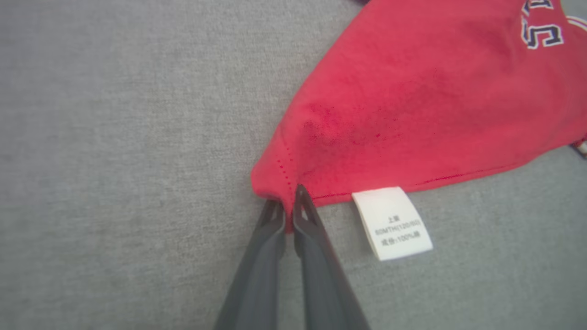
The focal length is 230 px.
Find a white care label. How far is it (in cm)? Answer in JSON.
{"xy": [396, 230], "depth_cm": 9.5}
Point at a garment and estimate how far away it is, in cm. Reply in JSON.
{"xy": [441, 95], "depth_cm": 12.2}
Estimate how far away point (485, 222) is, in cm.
12.8
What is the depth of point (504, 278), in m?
0.122
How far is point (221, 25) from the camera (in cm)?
12.9
